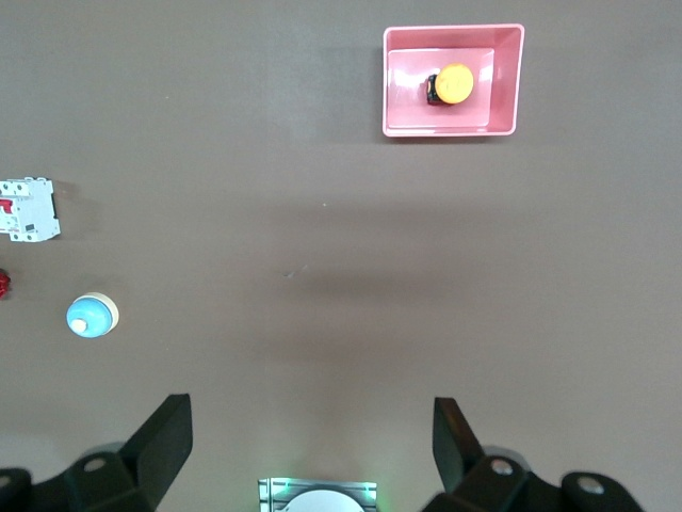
Give me the depth of the spot at column 218, row 430.
Answer: 25.6 inches
Find out if the spot at column 439, row 299 is farther than 53 inches from the camera
Yes or no?
Answer: no
What's the distance from my viewpoint to the spot at column 330, row 454?
Answer: 25.8 inches
